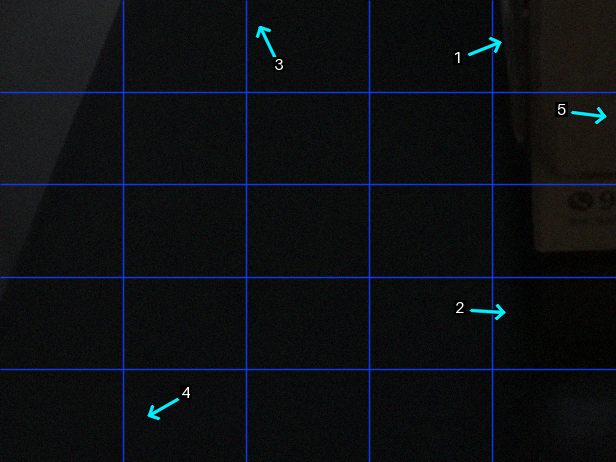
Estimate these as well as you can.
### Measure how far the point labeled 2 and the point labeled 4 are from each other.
Just about 114 mm.

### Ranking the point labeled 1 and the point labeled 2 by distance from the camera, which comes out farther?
The point labeled 1 is further away.

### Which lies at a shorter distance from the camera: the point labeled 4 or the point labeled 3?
Closer: the point labeled 4

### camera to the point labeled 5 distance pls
Maybe 382 mm.

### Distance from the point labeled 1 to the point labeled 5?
About 159 mm, straight-line.

